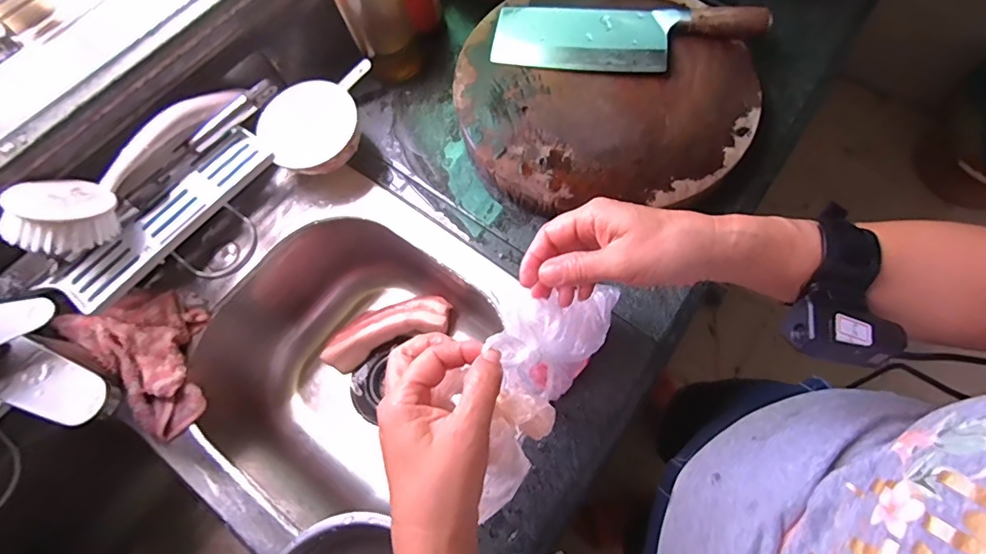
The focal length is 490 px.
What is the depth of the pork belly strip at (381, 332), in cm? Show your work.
Edge pixels: (320, 359), (451, 305)
True size: about 18.2 cm
Size in the image = sqrt((451 - 320)^2 + (359 - 305)^2) = 142 px
Distance = focal length * true size / size in the image = 490 * 18.2 / 142 = 62.8 cm
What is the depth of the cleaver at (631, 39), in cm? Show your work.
Edge pixels: (494, 29), (768, 29)
True size: about 32.2 cm
Size in the image = 768 - 494 = 274 px
Distance = focal length * true size / size in the image = 490 * 32.2 / 274 = 57.6 cm
